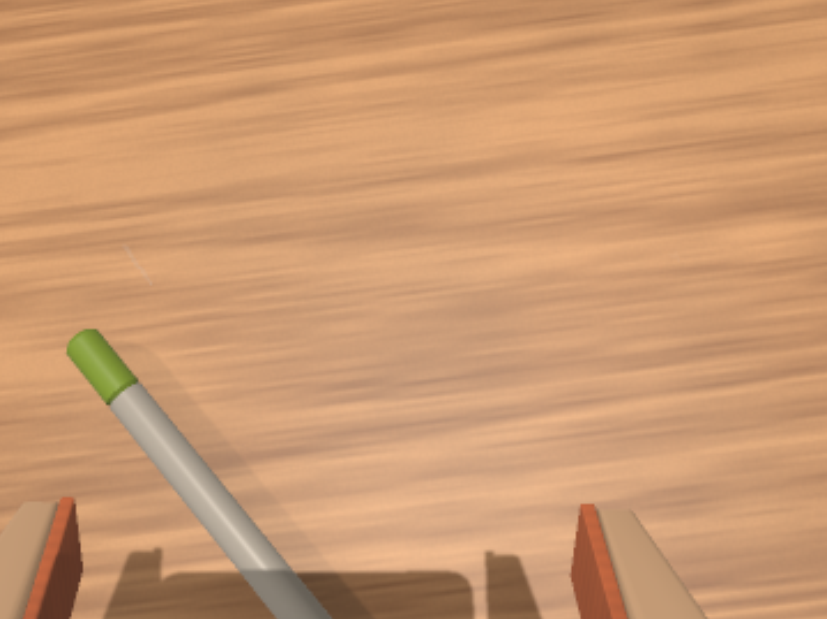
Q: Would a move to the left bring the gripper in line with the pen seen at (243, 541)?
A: Yes.
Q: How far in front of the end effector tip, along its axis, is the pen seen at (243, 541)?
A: About 5.1 cm.
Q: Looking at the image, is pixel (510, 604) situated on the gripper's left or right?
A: Right.
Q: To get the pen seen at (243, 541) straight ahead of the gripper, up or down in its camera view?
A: Down.
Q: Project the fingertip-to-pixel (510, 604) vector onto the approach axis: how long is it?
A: About 4.7 cm.
